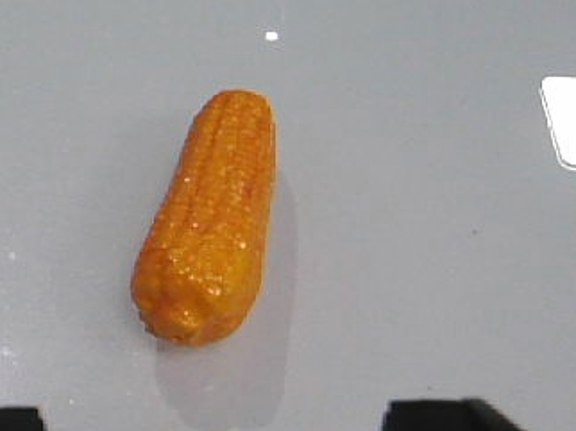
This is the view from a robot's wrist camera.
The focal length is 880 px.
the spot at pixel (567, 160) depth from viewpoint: 429 millimeters
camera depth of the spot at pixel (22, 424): 104 millimeters
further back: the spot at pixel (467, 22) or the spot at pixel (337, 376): The spot at pixel (467, 22)
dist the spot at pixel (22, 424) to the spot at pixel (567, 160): 367 millimeters
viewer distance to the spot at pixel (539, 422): 333 millimeters
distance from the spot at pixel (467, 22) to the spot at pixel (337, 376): 242 millimeters
